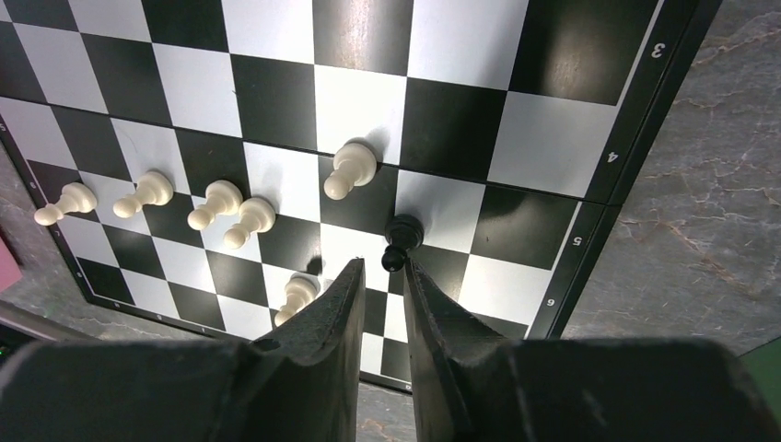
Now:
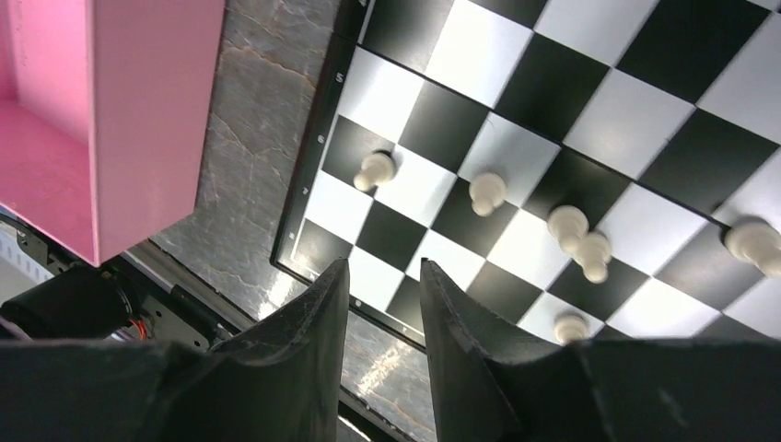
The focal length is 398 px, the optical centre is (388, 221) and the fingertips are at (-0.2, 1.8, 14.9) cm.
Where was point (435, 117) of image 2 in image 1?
[80, 137]
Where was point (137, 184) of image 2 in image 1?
out of view
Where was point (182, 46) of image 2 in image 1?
out of view
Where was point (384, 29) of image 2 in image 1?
out of view
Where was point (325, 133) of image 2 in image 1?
[32, 179]
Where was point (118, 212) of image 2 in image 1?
out of view
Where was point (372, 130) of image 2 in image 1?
[56, 164]
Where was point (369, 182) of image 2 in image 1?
[62, 212]
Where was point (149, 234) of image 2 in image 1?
out of view
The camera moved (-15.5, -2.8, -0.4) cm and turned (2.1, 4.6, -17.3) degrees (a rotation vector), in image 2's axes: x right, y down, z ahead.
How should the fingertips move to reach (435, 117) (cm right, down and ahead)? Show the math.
Match in image 1: (80, 137)
Lens distortion: small
With the camera's turn undone = (80, 137) rotated by (-2.1, -4.6, 17.3) degrees = (70, 50)
Shift in x = 70 - 435 = -365 px
Pixels from centre = 70 - 388 = -318 px
Depth = (focal length * move right - pixels from centre * move ahead) / shift = (398 * (-15.5) - (-318) * (-0.4)) / (-365) = (-6169 - 127.2) / (-365) = -6296.2 / (-365) = 17.2 cm
Right of the camera = (x - centre x) * depth / focal length = (435 - 388) * 17.2 / 398 = 2.0 cm
Down from the camera = (y - centre y) * depth / focal length = (117 - 221) * 17.2 / 398 = -4.5 cm
From the fingertips = (right, down, depth) - fingertips = (2.0, -4.5, 17.2) - (-0.2, 1.8, 14.9) = (2.2, -6.3, 2.3) cm
Is that point where the fingertips would close? no
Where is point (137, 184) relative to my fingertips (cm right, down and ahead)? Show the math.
Match in image 1: out of view, so can't triangulate
Depth by eye ~ 20.5 cm
Right of the camera ~ -13.1 cm
Down from the camera ~ -1.9 cm
From the fingertips = (right, down, depth) - fingertips = (-13.1, -1.9, 20.5) - (-0.2, 1.8, 14.9) = (-12.9, -3.7, 5.6) cm
Is that point where the fingertips would close? no
